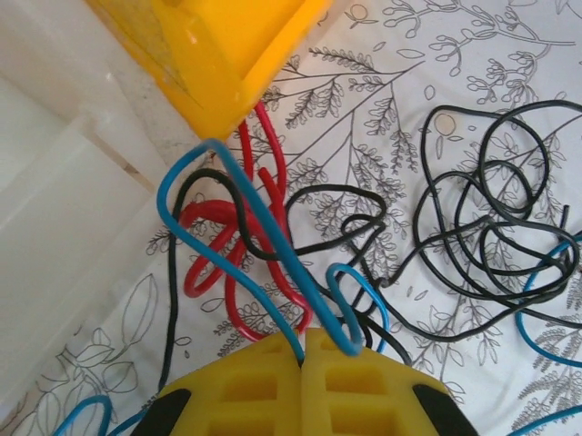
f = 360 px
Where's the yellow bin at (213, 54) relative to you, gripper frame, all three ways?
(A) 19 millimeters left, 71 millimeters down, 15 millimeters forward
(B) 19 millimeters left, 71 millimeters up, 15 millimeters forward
B
